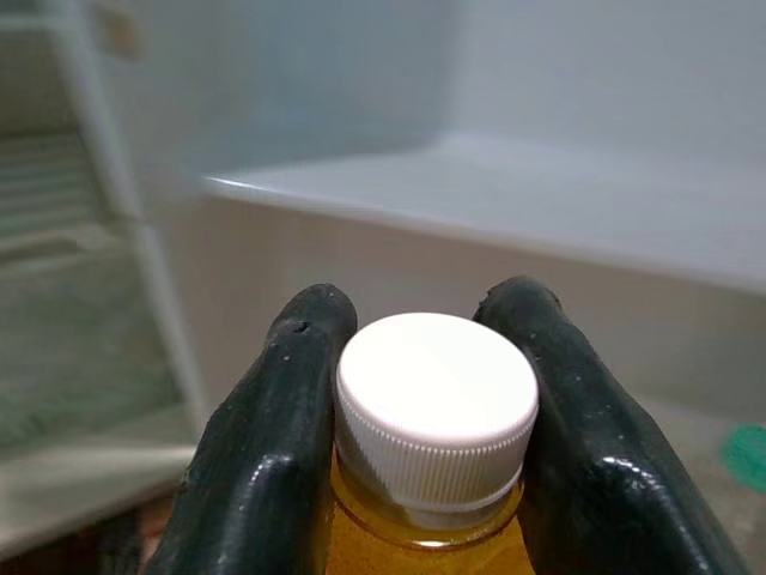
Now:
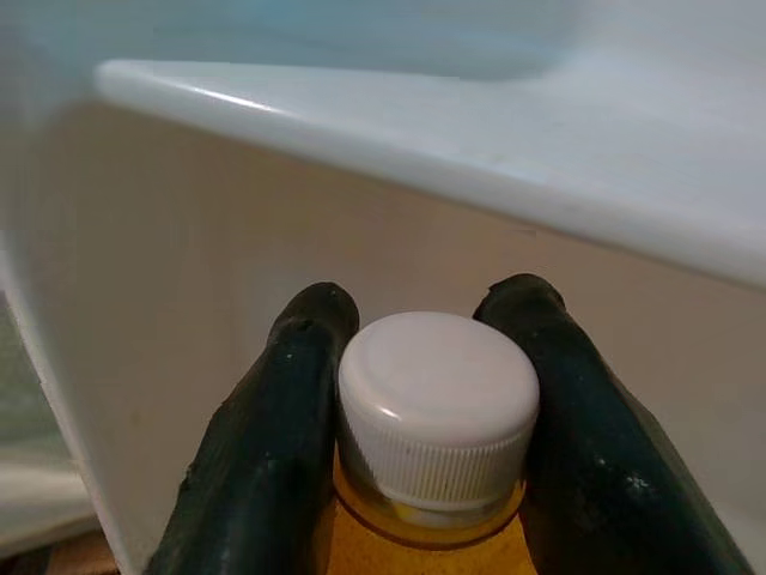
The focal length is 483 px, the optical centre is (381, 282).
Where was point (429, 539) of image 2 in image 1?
moved
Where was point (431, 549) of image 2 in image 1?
moved
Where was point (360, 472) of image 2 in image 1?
on the gripper
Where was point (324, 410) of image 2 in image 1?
on the gripper
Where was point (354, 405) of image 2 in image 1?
moved
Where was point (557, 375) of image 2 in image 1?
on the gripper
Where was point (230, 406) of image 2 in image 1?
on the gripper
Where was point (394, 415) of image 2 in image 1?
moved
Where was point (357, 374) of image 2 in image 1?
moved
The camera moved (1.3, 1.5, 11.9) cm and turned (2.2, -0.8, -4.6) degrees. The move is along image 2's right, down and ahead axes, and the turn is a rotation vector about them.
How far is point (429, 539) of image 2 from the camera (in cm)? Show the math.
In image 1: it moved, so can't triangulate
Depth by eye ≈ 6.4 cm
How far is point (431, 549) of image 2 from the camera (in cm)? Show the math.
In image 1: it moved, so can't triangulate
Depth by eye ≈ 6.4 cm
